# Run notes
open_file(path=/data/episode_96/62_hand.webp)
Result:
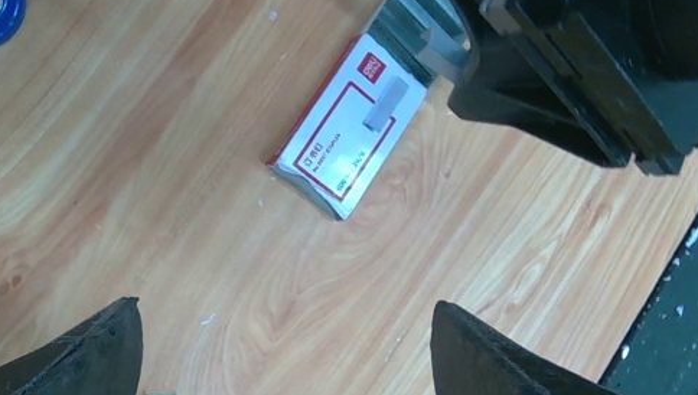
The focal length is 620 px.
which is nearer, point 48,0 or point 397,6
Point 48,0.

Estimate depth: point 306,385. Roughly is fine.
About 27 centimeters.

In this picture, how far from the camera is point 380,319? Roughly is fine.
About 28 centimeters.

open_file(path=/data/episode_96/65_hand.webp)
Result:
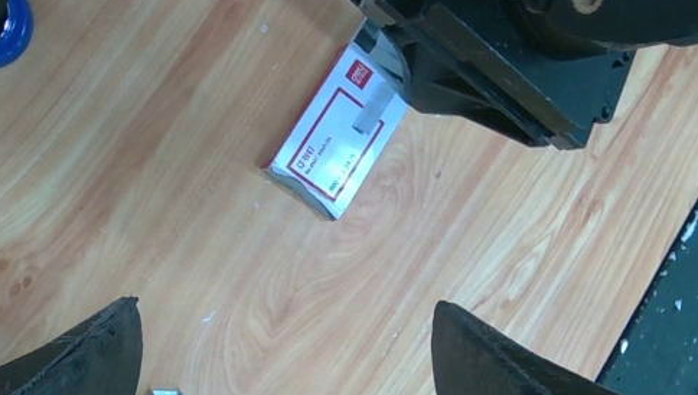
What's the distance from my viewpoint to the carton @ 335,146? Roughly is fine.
About 27 centimeters.

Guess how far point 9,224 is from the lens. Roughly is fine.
About 23 centimeters.

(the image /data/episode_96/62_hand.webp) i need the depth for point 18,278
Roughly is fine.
About 22 centimeters.

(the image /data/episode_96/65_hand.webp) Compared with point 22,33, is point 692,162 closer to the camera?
No.

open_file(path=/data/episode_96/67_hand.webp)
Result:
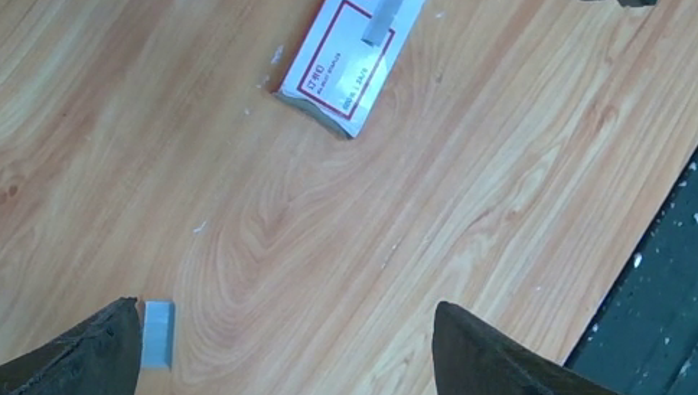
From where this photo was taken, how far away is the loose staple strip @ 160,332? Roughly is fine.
About 25 centimeters.

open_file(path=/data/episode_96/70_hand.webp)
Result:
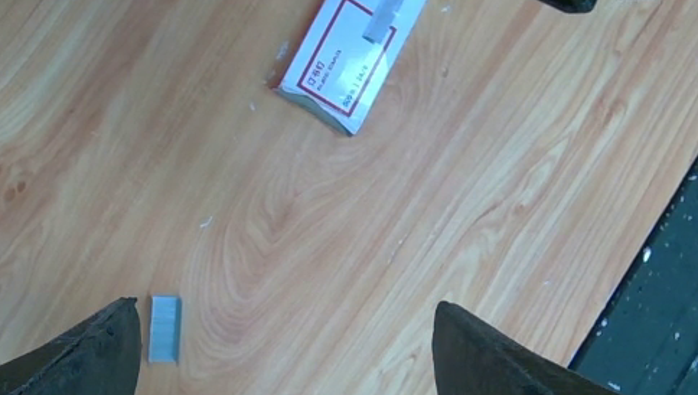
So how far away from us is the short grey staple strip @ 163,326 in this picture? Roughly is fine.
About 25 centimeters.

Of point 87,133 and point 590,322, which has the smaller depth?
Point 87,133.

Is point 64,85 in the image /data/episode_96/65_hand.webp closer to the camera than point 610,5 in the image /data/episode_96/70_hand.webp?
Yes.

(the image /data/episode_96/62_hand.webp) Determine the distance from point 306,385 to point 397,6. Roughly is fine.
About 17 centimeters.

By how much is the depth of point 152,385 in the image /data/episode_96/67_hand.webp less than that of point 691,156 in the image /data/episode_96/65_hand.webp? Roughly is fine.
12 centimeters.

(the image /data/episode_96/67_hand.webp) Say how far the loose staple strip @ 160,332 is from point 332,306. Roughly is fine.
About 8 centimeters.

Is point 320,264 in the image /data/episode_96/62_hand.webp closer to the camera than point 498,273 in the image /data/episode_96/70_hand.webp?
Yes.

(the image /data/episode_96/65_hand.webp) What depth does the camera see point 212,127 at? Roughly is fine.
About 26 centimeters.

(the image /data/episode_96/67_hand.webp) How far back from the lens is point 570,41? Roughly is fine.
About 32 centimeters.

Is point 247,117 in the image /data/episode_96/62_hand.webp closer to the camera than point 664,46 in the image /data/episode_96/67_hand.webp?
Yes.

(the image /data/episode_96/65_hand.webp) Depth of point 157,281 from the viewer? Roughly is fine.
About 25 centimeters.

